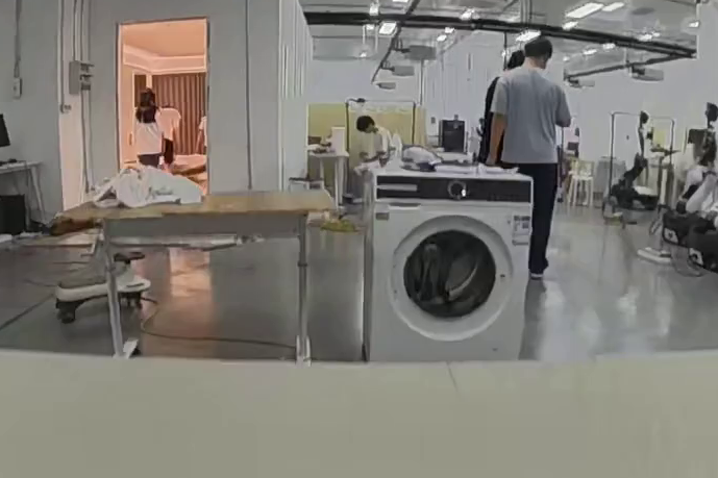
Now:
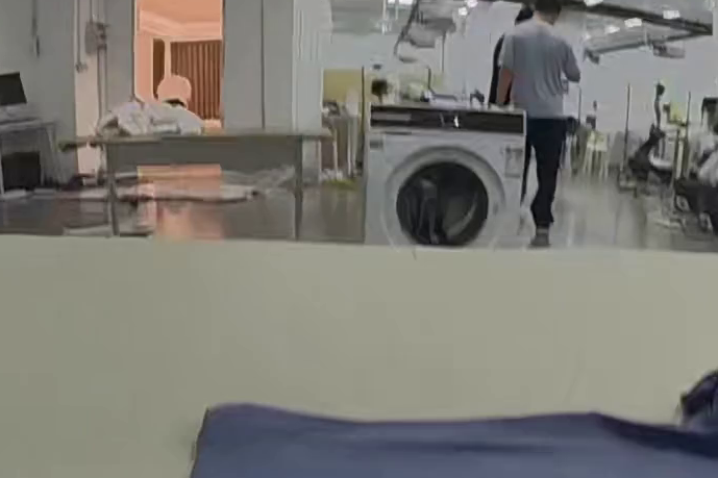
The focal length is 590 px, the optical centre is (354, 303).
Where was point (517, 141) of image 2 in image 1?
[524, 208]
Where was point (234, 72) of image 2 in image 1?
[220, 110]
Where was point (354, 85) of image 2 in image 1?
[340, 122]
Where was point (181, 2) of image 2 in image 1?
[165, 38]
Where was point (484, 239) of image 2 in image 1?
[491, 306]
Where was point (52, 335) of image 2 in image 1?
out of view
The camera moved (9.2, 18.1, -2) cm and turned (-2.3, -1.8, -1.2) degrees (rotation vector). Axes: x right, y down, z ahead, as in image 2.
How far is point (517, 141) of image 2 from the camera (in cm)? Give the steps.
In image 1: (524, 208)
Lens distortion: too large to triangulate
Estimated depth ≈ 206.9 cm
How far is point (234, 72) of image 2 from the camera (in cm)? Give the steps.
In image 1: (220, 110)
Lens distortion: too large to triangulate
Estimated depth ≈ 652.2 cm
